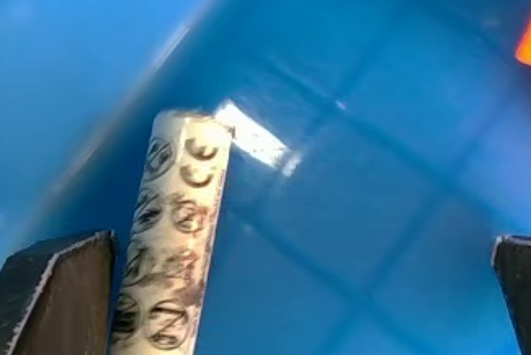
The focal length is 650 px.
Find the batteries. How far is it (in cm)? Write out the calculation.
Pixel: (165, 257)
Opposite edges: (127, 251), (209, 266)
Apparent span = sqrt((209 - 127)**2 + (266 - 251)**2) = 83 px
Actual span ~ 1.4 cm
Depth = focal length * actual span / apparent span = 650 * 1.4 / 83 = 11.0 cm
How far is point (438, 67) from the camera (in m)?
0.122
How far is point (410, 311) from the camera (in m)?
0.114
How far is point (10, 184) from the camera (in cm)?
10.7
